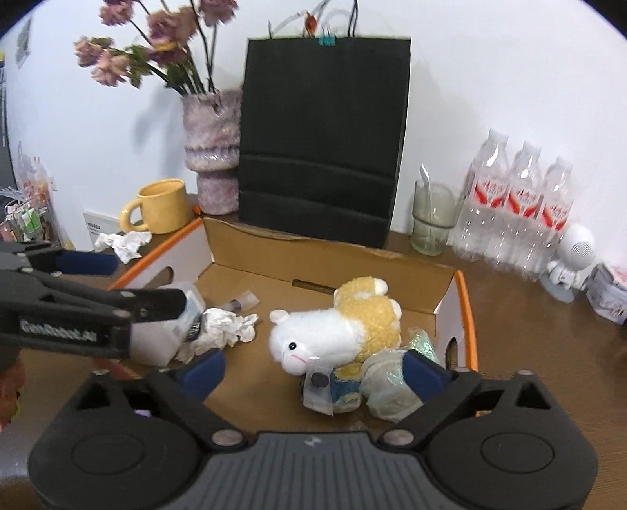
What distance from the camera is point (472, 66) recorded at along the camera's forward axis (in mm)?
317

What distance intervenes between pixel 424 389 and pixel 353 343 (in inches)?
5.10

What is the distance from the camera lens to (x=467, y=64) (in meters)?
0.319

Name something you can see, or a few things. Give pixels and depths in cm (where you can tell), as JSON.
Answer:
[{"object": "crumpled tissue", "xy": [228, 326], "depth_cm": 27.3}, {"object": "glass", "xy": [431, 219]}, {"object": "small vial", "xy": [243, 301], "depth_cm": 33.3}, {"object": "dark button", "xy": [318, 386], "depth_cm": 23.0}]

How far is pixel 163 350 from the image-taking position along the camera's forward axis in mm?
235

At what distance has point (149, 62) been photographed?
35.8cm

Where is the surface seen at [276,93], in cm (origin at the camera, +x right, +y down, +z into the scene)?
(-5.7, -28.1, 36.6)

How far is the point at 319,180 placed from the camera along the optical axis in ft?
1.378

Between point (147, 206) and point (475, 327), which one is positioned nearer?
point (475, 327)

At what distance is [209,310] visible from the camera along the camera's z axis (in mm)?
284

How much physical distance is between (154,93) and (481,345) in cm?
87.1

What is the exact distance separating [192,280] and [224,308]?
83mm

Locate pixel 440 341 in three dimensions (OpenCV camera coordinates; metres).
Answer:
(0.134, 0.063, 0.288)

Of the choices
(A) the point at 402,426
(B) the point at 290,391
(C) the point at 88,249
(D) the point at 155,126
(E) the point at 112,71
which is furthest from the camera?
(C) the point at 88,249

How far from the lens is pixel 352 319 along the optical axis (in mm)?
243

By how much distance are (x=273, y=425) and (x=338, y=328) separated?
101mm

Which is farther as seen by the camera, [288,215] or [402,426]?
[288,215]

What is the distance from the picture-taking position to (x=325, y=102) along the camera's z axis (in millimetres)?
352
